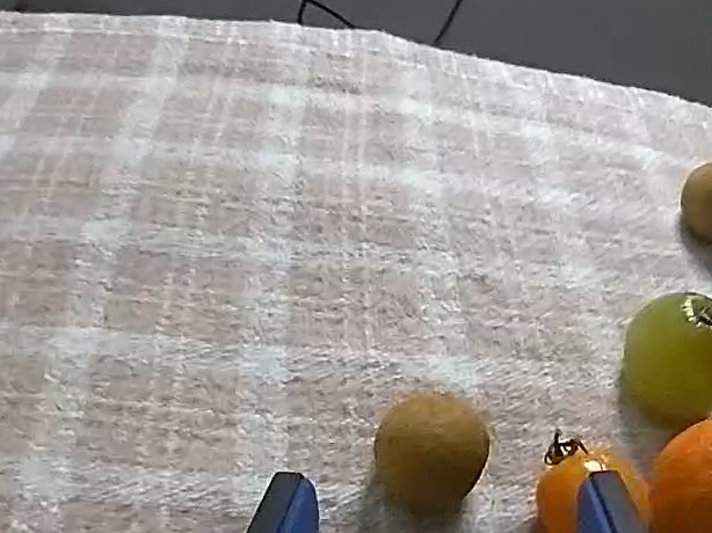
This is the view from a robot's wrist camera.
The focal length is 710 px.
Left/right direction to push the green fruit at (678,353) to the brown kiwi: left.
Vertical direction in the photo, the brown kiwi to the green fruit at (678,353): up.
